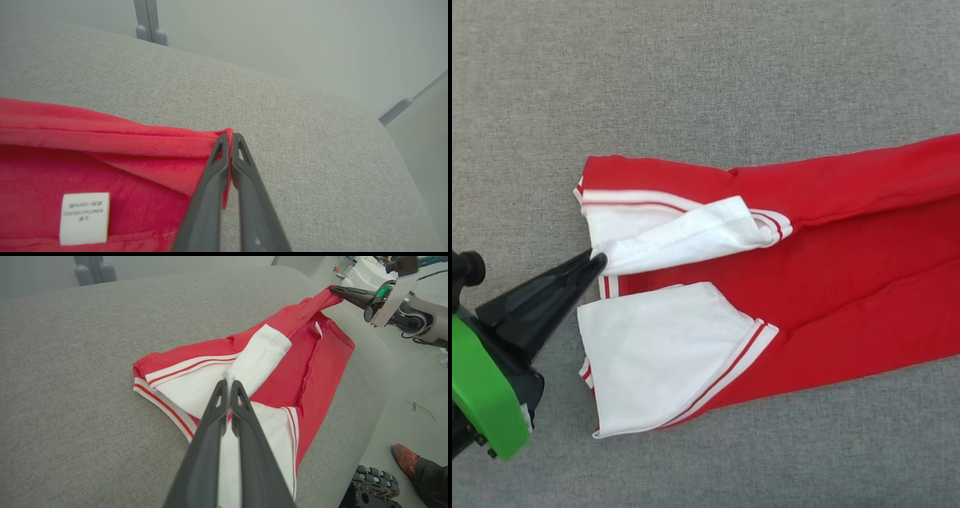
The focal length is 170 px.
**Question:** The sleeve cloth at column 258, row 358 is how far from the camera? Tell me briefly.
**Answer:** About 15.4 cm from the camera.

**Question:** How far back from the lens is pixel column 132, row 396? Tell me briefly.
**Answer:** About 18.6 cm.

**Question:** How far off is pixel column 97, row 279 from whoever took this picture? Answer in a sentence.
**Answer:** It's 51.7 cm away.

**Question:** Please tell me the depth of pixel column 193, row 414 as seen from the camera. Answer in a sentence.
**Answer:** The depth is 15.1 cm.

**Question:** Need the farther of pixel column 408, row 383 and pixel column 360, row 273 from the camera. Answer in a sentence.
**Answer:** Pixel column 360, row 273 sits farther back.

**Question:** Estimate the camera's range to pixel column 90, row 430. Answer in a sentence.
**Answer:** It's 15.8 cm away.

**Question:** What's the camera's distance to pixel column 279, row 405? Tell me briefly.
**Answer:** 23.6 cm.

